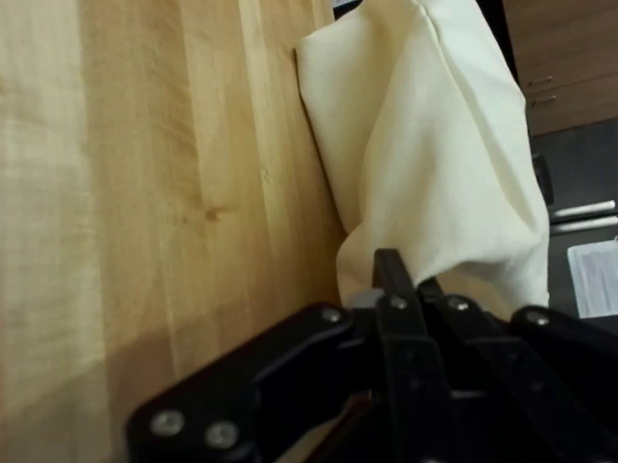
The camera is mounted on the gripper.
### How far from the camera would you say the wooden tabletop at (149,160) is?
16.1 cm

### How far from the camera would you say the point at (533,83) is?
261.1 cm

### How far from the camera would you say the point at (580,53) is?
253.0 cm

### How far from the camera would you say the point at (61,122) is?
13.0 cm

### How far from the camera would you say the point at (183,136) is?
18.3 cm

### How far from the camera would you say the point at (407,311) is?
12.3 cm

